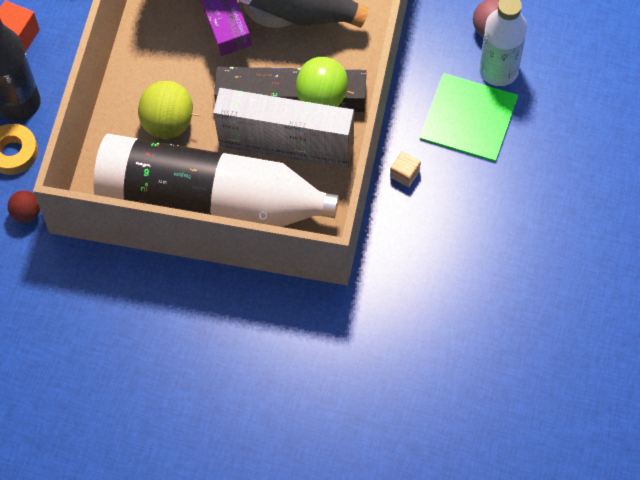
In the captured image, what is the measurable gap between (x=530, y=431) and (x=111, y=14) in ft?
2.625

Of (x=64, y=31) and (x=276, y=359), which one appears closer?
(x=276, y=359)

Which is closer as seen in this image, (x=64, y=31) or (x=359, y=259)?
(x=359, y=259)

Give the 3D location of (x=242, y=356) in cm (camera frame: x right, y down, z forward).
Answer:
(-9.8, 14.7, 194.1)

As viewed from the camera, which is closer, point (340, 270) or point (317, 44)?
point (340, 270)

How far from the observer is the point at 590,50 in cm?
213.1

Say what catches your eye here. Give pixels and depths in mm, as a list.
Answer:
- bottle (503, 43): 2012 mm

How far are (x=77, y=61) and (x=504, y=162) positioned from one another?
1.904ft

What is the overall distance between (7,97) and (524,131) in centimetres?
69.4

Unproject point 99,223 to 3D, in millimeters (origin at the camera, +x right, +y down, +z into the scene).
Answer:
(-282, -21, 1960)

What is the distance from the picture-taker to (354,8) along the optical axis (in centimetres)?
209.4

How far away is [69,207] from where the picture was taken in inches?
76.15

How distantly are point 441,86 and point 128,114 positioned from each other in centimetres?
43.0

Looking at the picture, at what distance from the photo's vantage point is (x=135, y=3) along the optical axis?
2.172m

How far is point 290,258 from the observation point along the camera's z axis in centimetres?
194.0

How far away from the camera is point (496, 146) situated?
6.759 ft

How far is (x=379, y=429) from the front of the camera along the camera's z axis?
1896mm

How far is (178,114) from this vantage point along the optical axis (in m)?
2.020
